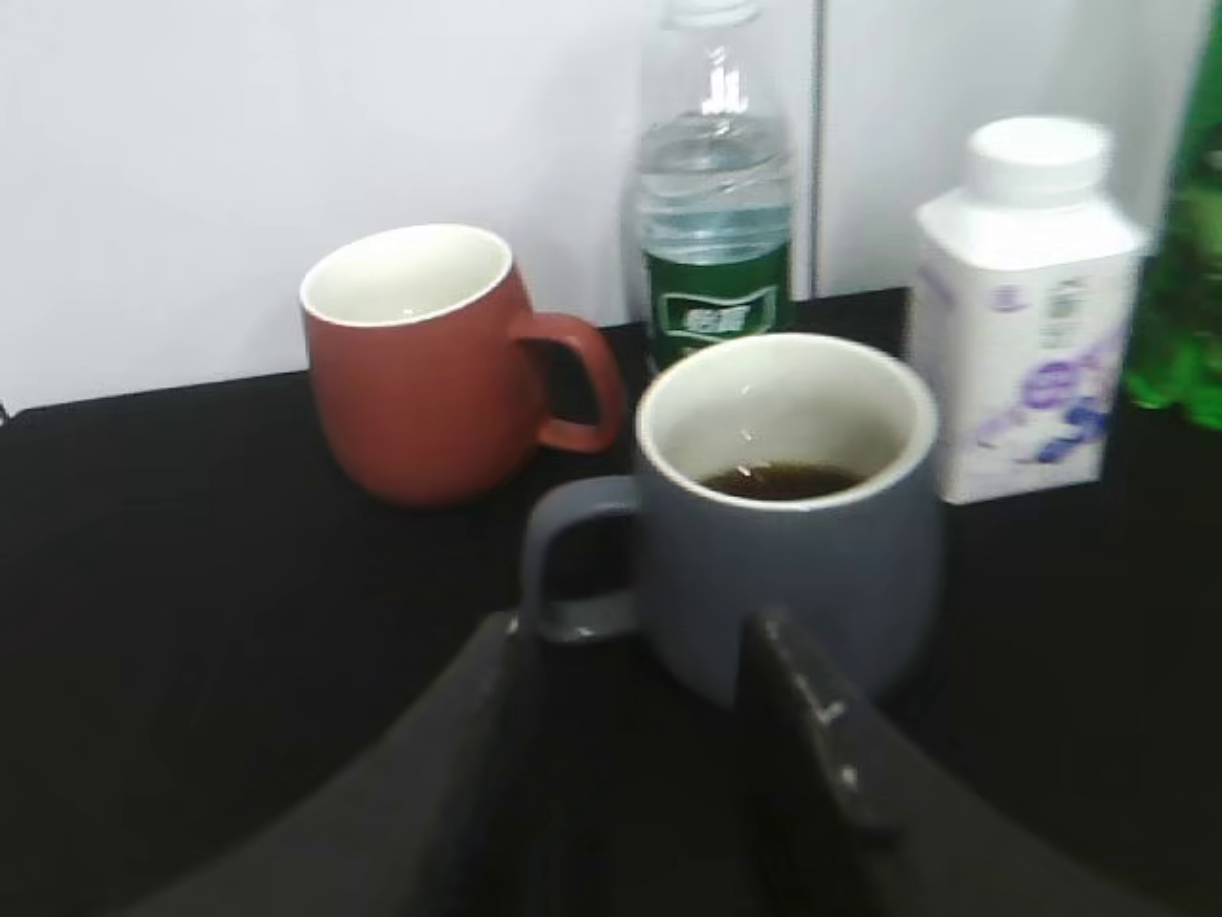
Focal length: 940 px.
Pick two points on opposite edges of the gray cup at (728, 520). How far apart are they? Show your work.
Actual size ≈ 10.9 cm
Edge pixels: (529, 520), (940, 520)
Apparent size = 940 − 529 = 411 px
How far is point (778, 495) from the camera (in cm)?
27.3
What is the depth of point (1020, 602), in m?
0.288
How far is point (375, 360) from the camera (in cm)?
31.5
